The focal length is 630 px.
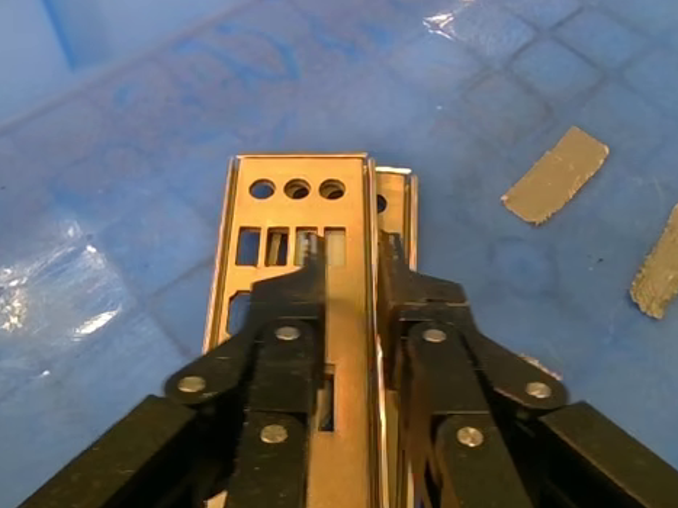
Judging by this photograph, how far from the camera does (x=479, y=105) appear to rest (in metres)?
0.223

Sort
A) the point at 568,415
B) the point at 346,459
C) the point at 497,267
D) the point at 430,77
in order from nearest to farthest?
the point at 568,415 < the point at 346,459 < the point at 497,267 < the point at 430,77

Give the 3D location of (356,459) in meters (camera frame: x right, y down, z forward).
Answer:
(0.004, 0.047, 0.146)

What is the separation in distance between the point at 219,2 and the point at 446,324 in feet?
0.594

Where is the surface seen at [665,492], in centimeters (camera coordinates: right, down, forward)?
(4.4, 3.2, 8.5)

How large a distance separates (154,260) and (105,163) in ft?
0.147

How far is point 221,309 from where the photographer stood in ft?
0.558

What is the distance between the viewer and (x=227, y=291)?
173 mm

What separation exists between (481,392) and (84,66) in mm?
192

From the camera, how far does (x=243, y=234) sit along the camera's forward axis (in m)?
0.187

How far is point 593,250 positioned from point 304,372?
4.53 inches

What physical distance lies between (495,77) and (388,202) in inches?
2.99

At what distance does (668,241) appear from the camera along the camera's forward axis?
19.0 cm

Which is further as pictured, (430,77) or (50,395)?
(430,77)

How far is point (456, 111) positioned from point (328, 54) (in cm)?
5.4

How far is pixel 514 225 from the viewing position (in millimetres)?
194

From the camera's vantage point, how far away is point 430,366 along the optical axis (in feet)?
0.372

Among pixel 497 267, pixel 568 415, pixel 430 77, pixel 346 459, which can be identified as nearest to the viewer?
pixel 568 415

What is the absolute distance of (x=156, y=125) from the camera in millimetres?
217

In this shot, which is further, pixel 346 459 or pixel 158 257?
pixel 158 257

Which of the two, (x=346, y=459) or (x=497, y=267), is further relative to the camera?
(x=497, y=267)

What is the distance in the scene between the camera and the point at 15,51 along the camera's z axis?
0.207 metres

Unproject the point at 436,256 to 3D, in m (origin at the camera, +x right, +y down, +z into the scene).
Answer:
(0.029, 0.001, 0.188)
